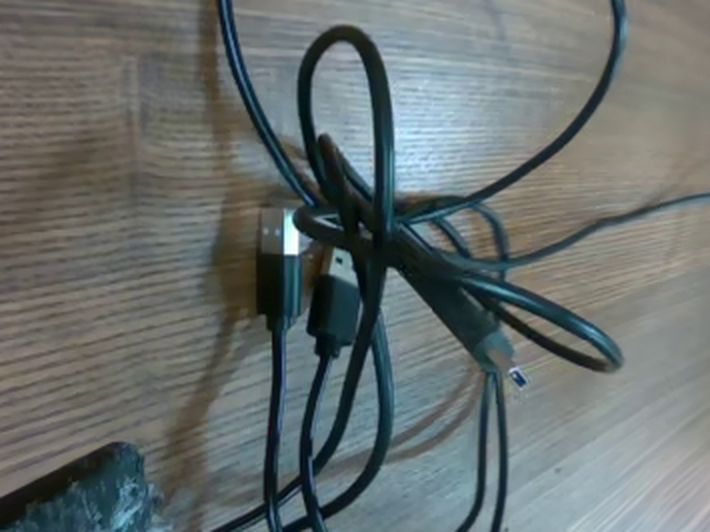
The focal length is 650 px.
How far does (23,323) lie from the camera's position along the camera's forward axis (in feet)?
0.489

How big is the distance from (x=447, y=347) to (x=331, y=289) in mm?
73

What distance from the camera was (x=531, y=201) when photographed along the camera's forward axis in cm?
26.3

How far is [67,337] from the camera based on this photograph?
15.5 centimetres

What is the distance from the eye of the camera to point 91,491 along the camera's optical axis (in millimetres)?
88

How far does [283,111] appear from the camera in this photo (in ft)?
0.588

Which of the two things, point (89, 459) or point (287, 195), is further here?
point (287, 195)

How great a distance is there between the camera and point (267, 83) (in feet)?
0.572

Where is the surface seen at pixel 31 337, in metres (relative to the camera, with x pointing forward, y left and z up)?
(0.150, 0.067, -0.015)

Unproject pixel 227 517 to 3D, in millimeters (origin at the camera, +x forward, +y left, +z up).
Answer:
(192, 35, -71)

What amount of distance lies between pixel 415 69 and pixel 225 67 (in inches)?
2.63

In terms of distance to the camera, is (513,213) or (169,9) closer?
(169,9)

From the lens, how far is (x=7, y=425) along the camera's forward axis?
0.494ft

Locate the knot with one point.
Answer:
[401,251]

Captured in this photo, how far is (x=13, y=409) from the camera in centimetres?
15.1

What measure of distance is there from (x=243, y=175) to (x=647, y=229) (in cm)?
25.3

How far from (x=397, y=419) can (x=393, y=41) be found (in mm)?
128

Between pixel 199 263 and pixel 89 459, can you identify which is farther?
pixel 199 263
